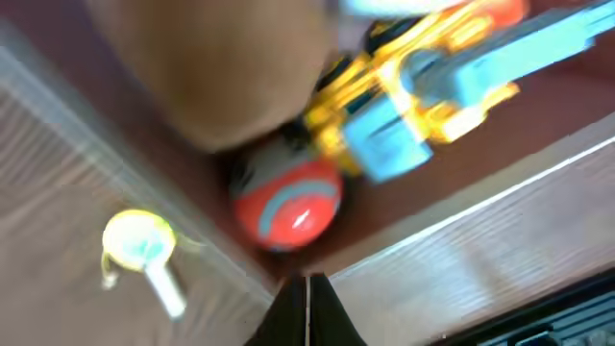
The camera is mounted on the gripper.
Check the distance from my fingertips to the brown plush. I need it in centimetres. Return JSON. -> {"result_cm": 8}
